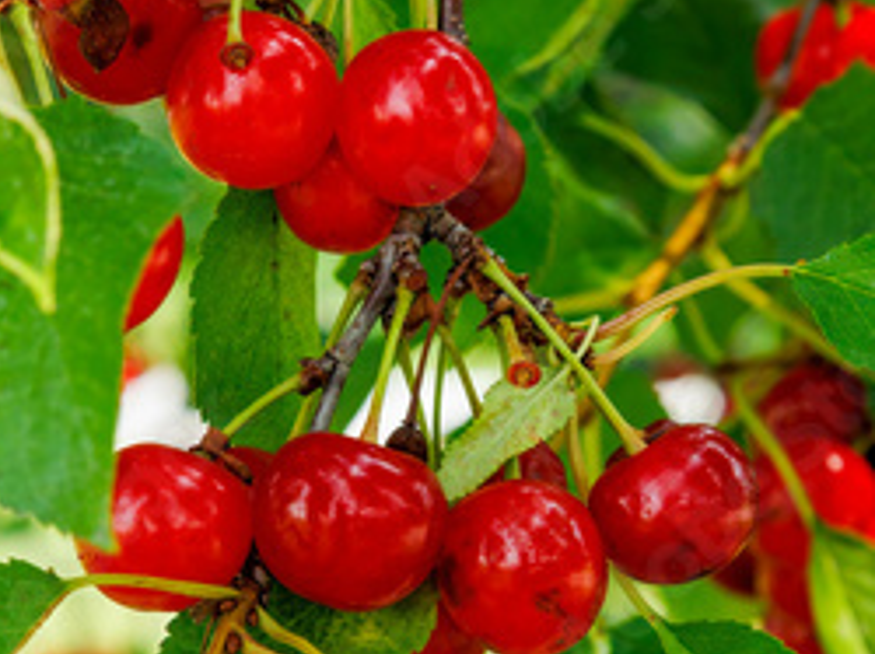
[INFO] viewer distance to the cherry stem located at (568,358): 246 mm
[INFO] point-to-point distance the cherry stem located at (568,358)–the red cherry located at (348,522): 34 mm
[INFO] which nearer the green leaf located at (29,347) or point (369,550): the green leaf located at (29,347)
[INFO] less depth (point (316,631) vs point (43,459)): point (43,459)
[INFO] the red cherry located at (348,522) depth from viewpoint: 229 mm
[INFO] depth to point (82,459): 198 mm
